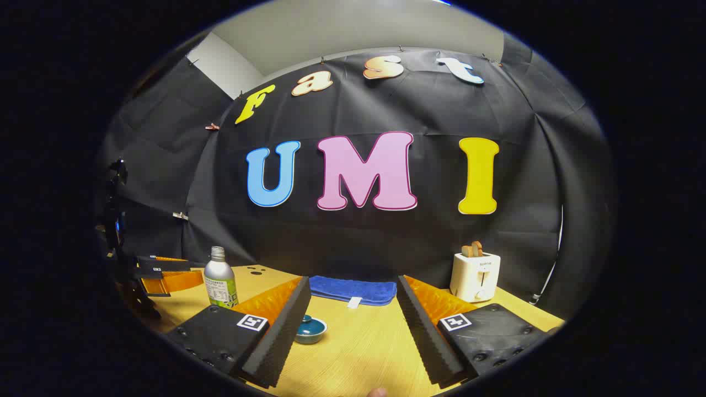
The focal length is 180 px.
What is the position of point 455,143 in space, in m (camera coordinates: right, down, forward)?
(0.360, -0.241, 0.524)

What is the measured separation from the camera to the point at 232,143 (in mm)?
974

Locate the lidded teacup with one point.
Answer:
(310, 328)

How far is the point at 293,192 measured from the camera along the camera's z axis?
742 millimetres

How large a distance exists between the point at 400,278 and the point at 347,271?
59.2 centimetres

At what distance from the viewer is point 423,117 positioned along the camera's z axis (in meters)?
0.58

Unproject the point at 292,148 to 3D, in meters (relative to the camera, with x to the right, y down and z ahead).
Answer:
(-0.296, -0.292, 0.771)

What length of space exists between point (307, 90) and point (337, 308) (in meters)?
1.22

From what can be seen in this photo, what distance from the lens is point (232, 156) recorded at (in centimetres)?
93.7

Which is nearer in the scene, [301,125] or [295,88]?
[301,125]

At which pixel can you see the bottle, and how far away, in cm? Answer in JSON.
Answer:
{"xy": [220, 279], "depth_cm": 22.6}

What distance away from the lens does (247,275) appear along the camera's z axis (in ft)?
2.03

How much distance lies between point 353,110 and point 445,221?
652 mm

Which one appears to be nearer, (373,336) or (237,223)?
(373,336)

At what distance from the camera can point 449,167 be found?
53.3 cm

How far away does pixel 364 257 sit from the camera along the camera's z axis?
0.64 meters

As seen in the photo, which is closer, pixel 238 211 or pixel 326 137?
pixel 326 137

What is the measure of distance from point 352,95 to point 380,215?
0.67 m

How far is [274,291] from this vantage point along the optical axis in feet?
0.34
